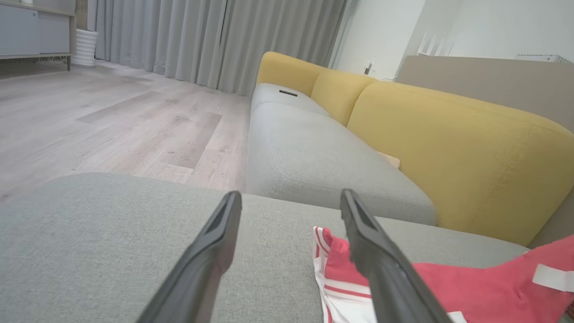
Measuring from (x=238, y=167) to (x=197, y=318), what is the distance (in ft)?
4.52

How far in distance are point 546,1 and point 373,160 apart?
4.113ft

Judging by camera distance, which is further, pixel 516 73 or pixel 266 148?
pixel 516 73

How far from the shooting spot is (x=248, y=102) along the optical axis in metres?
3.27

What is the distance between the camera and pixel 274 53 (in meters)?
2.83

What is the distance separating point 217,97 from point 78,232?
2.91m

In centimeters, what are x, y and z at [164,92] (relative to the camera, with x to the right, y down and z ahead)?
(-123.1, -69.4, 255.7)

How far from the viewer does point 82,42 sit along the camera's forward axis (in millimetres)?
2521

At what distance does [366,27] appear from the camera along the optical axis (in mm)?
2560

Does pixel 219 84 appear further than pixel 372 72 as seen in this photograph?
Yes

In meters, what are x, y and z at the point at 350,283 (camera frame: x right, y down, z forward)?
(0.069, 0.132, 0.264)

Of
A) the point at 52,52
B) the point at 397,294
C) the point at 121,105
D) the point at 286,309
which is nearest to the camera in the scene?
the point at 397,294

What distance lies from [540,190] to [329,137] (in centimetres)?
68.4

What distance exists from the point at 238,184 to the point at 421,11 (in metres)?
1.69

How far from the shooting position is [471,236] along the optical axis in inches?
22.12

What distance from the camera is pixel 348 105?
1769mm

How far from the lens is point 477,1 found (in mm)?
1601

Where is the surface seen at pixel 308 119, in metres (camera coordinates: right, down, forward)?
(0.107, -0.209, 1.273)

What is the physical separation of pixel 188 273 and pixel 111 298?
0.672 ft

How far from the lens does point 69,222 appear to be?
27.7 centimetres

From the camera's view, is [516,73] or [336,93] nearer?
[516,73]

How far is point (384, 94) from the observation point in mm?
1383

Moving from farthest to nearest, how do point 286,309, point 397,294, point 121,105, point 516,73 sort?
point 121,105 → point 516,73 → point 286,309 → point 397,294
